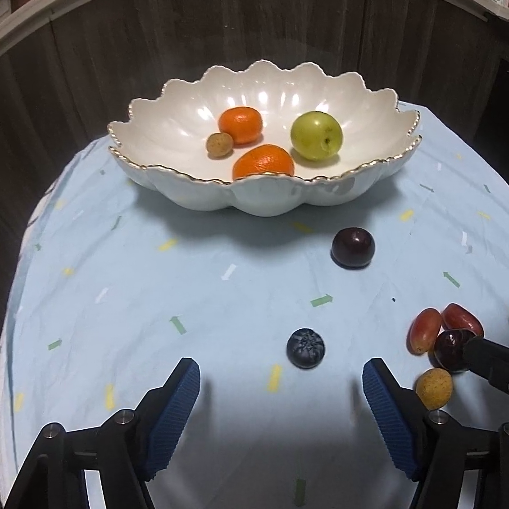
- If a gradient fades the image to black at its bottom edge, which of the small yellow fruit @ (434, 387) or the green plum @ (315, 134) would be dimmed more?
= the small yellow fruit
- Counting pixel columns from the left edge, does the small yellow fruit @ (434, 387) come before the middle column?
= no
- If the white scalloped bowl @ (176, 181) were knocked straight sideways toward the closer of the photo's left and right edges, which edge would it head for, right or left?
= left
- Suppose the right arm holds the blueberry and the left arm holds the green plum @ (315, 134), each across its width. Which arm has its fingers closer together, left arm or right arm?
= right arm
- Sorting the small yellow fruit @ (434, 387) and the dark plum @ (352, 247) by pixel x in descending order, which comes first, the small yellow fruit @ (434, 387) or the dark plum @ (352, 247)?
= the small yellow fruit
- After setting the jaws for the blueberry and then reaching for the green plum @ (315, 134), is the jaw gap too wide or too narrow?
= too narrow
